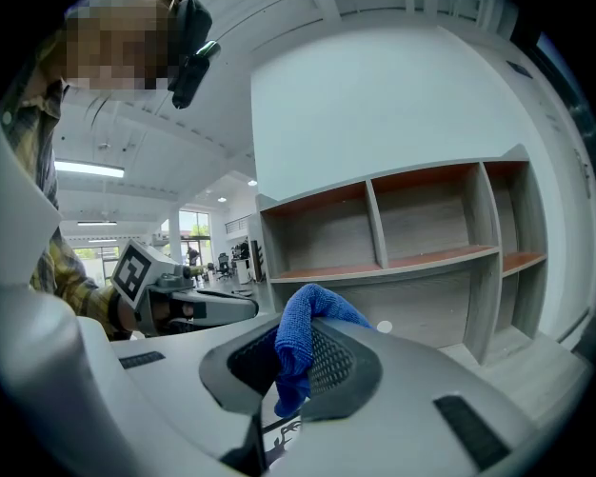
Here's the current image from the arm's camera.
<question>does the point at column 374, row 211 sit closer to the lens than the cloth at column 299, row 347 does
Write 1 for yes and 0 for no.</question>
<answer>0</answer>
<question>The point at column 389, row 311 — depth in cm? Just the number.</question>
<answer>38.1</answer>
<question>how far the point at column 188, row 188 from the cloth at column 299, row 347
Measure in cm. Just the number.</question>
<answer>368.0</answer>
